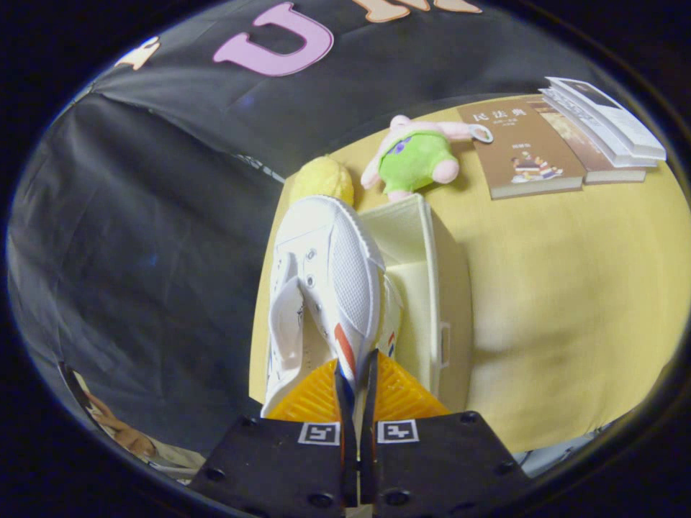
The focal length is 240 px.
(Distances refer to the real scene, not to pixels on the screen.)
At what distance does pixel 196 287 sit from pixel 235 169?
0.503 meters

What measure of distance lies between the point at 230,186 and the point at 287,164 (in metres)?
0.240

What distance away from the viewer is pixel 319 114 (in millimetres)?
619

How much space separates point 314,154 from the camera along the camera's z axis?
0.788 metres

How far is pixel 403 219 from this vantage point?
231 millimetres

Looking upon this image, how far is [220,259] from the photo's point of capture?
674mm

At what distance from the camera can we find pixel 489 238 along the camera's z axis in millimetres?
304

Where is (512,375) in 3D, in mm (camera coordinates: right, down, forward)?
(218, 174, 215)

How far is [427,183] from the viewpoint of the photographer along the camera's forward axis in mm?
352

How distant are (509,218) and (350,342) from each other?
1.064 feet

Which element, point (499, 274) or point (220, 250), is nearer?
point (499, 274)

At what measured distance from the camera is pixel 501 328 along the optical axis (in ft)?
0.827

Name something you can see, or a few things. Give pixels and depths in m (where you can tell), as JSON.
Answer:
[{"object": "yellow table", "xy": [575, 288]}, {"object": "open cream storage box", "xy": [442, 288], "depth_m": 0.172}, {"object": "white canvas shoe", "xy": [316, 288]}, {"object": "yellow lemon-like toy", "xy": [322, 180], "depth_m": 0.456}]

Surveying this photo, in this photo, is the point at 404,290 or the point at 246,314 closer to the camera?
the point at 404,290

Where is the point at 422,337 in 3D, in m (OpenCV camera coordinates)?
(0.109, 0.128, 0.309)

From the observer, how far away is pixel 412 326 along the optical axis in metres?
0.323

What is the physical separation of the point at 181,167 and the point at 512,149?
2.999 feet

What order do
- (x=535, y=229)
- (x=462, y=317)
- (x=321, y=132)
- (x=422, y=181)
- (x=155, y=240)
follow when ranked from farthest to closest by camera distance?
(x=321, y=132), (x=155, y=240), (x=422, y=181), (x=535, y=229), (x=462, y=317)
